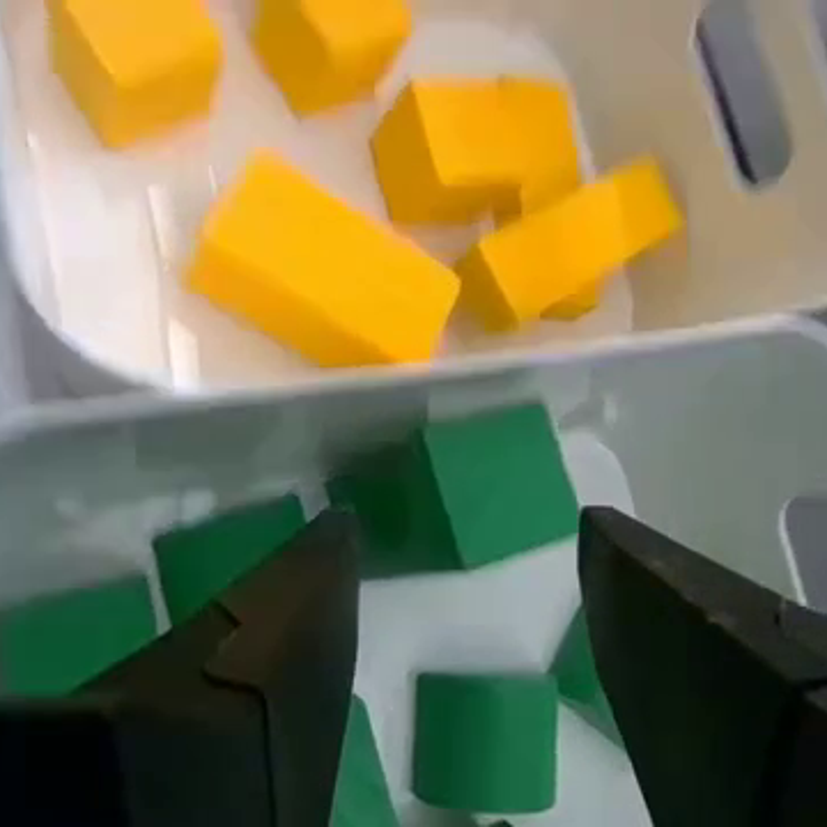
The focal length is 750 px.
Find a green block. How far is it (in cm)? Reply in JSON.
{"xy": [488, 713], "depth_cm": 17.7}
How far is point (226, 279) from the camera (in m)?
0.178
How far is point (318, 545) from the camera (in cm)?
8.9
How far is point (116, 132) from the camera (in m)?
0.184
